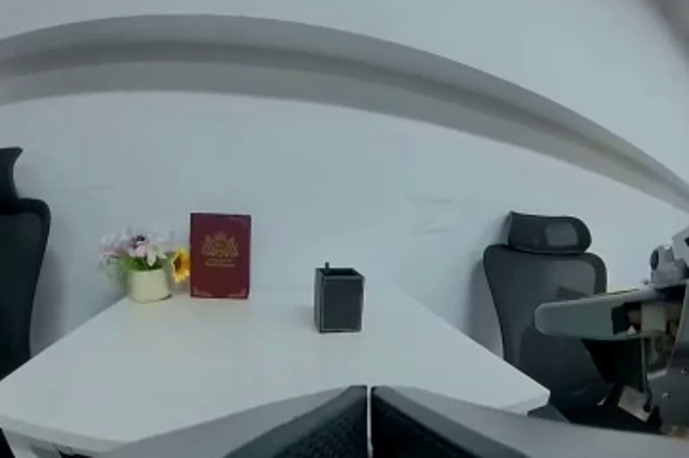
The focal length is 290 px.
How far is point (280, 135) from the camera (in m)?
0.768
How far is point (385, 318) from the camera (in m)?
0.665
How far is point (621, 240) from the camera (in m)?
1.363
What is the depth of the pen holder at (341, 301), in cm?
56.2
